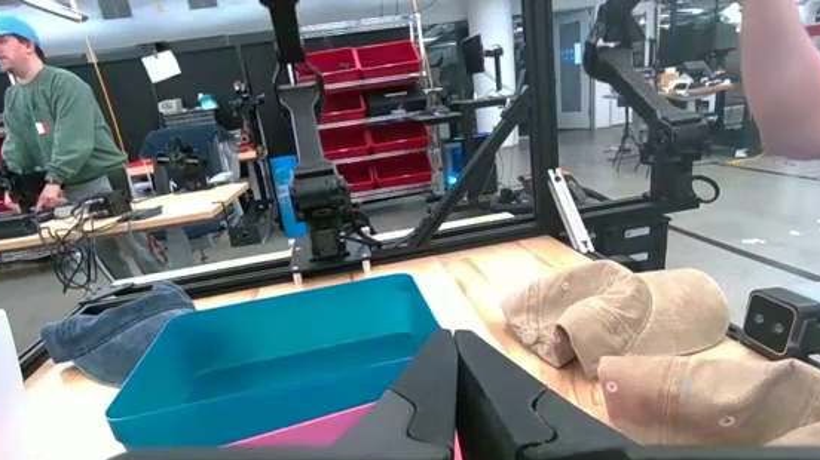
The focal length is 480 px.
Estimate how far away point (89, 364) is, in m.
0.54
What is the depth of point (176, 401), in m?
0.42
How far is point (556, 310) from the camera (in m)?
0.47
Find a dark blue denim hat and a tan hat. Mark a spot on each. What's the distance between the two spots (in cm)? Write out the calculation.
Dark blue denim hat: pixel (101, 342), depth: about 55.2 cm
Tan hat: pixel (593, 312), depth: about 40.1 cm
Difference across the image: about 51.2 cm
Depth difference = 55.2 - 40.1 = 15.1 cm
Distance = sqrt(difference across the image^2 + depth difference^2) = sqrt(51.2^2 + 15.1^2) = 53.4 cm
